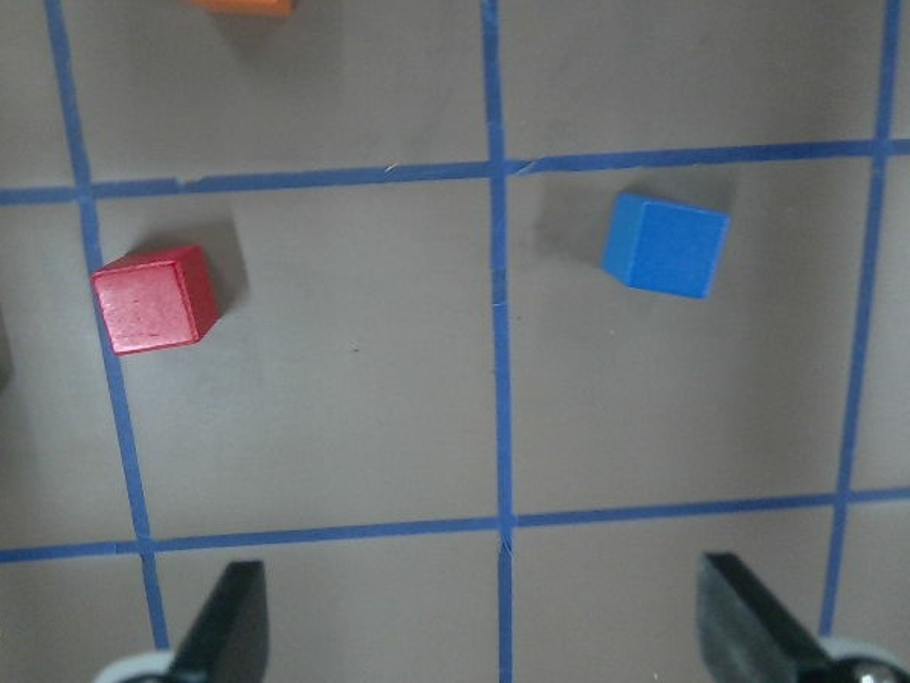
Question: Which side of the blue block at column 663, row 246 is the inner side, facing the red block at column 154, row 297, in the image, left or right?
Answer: left

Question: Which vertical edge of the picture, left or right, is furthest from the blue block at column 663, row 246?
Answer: left

